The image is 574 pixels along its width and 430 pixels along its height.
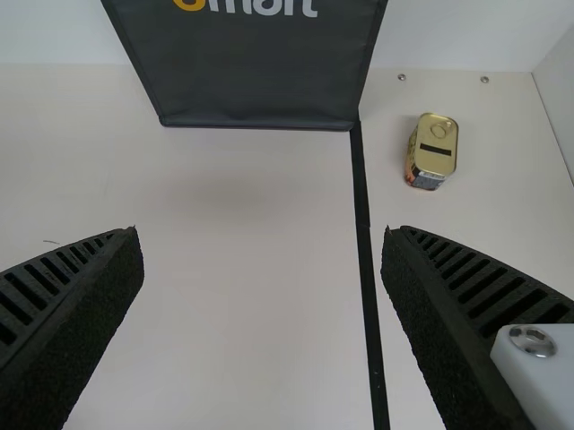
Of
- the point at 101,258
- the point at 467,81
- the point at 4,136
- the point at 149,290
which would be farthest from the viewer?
the point at 467,81

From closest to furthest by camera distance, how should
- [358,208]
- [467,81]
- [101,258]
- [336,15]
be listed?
[101,258] → [336,15] → [358,208] → [467,81]

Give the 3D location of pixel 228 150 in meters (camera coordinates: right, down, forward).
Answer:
(-0.088, -0.095, 0.521)

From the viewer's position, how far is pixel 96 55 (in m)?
0.57

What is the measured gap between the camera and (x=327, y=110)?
50.7 centimetres

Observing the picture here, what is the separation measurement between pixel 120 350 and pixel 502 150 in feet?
1.95

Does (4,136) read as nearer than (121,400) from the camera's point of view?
No

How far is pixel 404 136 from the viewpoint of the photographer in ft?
1.77

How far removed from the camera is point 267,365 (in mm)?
399

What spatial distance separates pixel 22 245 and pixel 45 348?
490mm

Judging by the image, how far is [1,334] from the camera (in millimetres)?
68

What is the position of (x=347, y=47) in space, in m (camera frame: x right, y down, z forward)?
(0.070, -0.196, 0.411)

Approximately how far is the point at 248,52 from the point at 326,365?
0.38 m

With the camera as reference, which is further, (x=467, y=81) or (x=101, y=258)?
(x=467, y=81)

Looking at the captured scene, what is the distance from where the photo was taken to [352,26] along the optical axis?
386 millimetres

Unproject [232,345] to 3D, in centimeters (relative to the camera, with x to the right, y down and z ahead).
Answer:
(-6.4, 15.2, 40.8)

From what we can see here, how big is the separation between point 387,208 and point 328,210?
0.08m

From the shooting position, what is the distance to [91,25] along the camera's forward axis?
0.53 metres

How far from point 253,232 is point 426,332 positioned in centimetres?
39.3

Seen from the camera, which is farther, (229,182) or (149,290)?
(229,182)

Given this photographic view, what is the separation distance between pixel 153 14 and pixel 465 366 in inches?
16.88

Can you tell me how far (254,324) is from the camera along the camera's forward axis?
418 mm

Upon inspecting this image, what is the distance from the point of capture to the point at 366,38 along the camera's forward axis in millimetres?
399
